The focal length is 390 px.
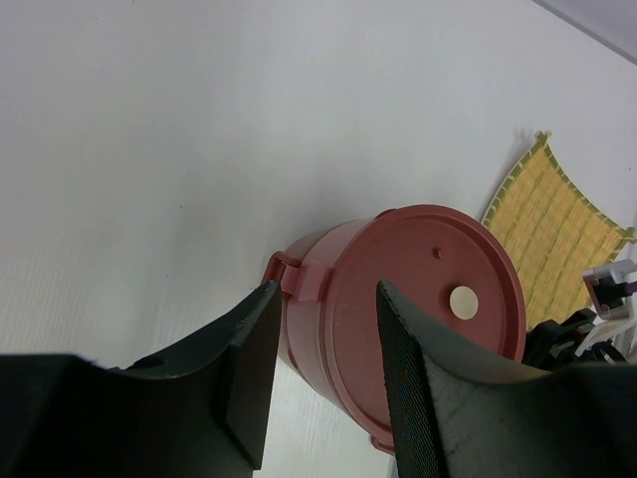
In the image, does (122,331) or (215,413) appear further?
(122,331)

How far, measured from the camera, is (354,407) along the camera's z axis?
210 millimetres

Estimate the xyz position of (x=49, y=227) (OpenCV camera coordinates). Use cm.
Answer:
(-21.6, -1.0, 30.3)

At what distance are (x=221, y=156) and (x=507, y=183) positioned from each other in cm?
33.9

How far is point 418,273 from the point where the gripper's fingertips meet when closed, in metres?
0.108

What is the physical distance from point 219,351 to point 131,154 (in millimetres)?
300

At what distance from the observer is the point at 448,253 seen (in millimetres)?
249

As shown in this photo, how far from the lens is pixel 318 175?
0.392 m

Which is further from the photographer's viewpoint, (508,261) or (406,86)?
(406,86)

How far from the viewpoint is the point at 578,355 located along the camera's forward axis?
30.2 cm

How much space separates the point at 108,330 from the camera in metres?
0.313

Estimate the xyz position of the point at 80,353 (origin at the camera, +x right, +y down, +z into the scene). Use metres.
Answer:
(-0.193, 0.090, 0.304)

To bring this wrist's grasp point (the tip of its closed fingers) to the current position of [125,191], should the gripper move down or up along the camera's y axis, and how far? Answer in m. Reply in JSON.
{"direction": "up", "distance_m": 0.059}

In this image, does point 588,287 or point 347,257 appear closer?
point 347,257

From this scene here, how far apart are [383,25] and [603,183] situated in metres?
0.396

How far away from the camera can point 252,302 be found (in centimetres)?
11.9

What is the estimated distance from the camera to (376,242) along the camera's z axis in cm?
22.9

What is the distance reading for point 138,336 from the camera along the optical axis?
321mm

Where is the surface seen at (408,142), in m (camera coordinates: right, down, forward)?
(0.095, -0.109, 0.436)

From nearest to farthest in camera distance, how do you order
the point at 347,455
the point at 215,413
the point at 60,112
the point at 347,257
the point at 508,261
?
the point at 215,413 < the point at 347,257 < the point at 508,261 < the point at 60,112 < the point at 347,455

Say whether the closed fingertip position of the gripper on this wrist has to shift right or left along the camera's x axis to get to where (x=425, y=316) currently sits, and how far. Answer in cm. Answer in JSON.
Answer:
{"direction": "right", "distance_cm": 2.7}

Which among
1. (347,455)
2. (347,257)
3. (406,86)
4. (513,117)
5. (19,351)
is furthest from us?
(513,117)

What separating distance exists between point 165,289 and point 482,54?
46.5 centimetres

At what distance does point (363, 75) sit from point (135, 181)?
25.8cm

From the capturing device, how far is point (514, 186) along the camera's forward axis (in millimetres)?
480

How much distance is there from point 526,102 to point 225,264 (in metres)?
0.443

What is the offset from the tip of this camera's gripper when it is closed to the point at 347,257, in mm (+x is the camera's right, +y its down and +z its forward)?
(12, -9, 67)
